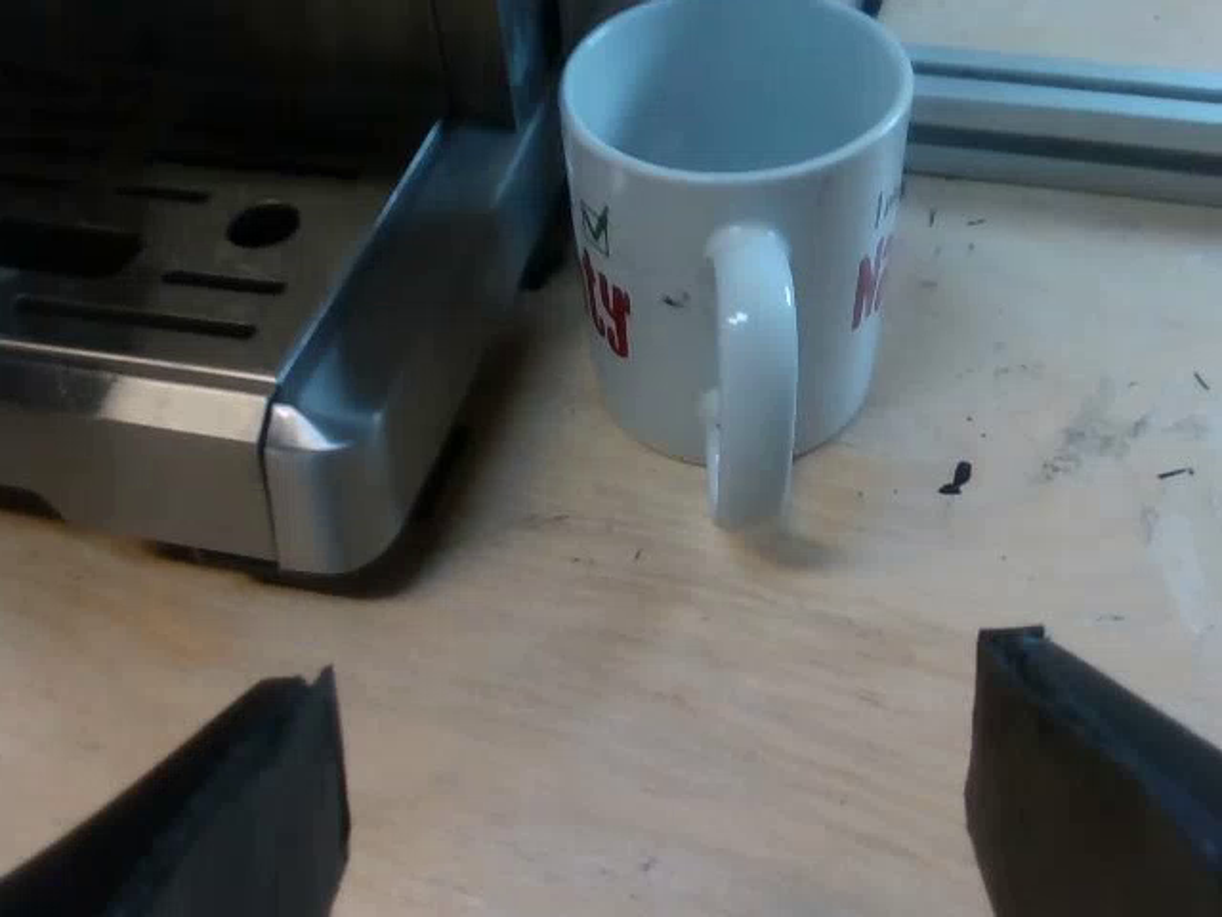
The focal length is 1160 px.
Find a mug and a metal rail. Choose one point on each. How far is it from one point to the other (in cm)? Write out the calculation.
Mug: pixel (736, 230), depth: about 25.1 cm
Metal rail: pixel (1060, 115), depth: about 36.4 cm
Gap across the image: about 12.6 cm
Depth gap = 36.4 - 25.1 = 11.3 cm
Straight-line distance = sqrt(gap across the image^2 + depth gap^2) = sqrt(12.6^2 + 11.3^2) = 16.9 cm
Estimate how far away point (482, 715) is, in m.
0.270
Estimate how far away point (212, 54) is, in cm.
34.2
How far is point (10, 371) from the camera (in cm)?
27.9
